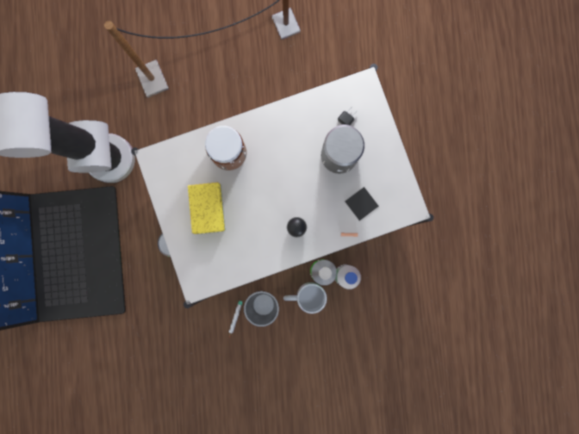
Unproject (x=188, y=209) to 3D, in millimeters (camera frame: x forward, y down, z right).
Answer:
(1086, -14, -199)

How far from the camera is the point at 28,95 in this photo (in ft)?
3.47

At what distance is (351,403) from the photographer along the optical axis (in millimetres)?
1461

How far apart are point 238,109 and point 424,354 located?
829 millimetres

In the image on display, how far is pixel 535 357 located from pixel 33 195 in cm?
141.2

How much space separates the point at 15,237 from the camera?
1.42 meters

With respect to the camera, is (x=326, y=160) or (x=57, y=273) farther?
(x=57, y=273)

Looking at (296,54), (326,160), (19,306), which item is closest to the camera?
(326,160)

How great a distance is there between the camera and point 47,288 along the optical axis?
1470 mm

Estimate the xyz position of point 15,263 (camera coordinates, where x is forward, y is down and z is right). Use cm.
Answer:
(141.0, 11.7, -69.6)

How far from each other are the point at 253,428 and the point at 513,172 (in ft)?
3.21

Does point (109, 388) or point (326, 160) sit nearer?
point (326, 160)

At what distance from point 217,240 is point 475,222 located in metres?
0.76

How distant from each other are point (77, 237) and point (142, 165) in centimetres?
50.0

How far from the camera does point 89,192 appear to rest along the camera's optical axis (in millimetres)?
1487

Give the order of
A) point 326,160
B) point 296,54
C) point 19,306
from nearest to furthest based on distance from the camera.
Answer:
point 326,160, point 19,306, point 296,54

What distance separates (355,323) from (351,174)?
0.54 m

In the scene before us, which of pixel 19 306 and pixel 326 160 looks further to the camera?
pixel 19 306

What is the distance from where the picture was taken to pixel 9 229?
4.596 feet

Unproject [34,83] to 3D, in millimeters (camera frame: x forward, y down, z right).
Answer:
(1519, -368, -700)

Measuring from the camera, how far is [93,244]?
1.48 metres

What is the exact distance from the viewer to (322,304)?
4.694 feet

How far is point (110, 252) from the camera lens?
4.844 feet
